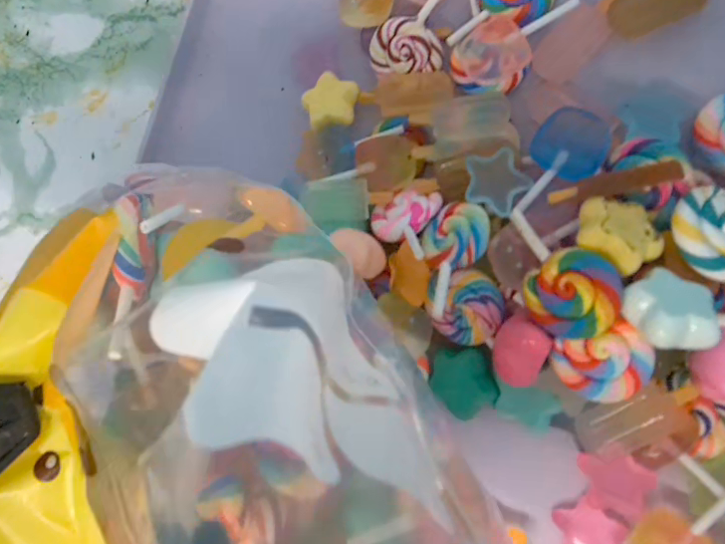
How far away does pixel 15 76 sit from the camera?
0.333m

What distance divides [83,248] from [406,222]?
5.12 inches

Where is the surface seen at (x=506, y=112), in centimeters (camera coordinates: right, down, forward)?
(4.9, -5.5, 26.2)

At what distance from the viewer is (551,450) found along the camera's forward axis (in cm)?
26.3

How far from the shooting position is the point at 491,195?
248 mm

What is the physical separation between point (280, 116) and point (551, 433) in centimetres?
15.0

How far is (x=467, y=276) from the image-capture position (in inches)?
9.73

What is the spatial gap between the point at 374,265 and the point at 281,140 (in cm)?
6.9

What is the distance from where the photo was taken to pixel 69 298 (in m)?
0.155

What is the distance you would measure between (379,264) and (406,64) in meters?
0.075

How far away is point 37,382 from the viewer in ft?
0.521

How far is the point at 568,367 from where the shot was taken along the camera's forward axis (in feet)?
0.779

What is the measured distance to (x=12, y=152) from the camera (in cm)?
33.0

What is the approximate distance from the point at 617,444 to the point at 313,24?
0.596 ft

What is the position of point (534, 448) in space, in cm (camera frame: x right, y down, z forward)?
(5.3, 5.4, 26.4)

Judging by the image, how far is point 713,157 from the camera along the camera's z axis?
0.825 feet

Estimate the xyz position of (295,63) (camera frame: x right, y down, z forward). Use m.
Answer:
(-0.029, -0.086, 0.291)

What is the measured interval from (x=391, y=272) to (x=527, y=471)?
2.98 inches
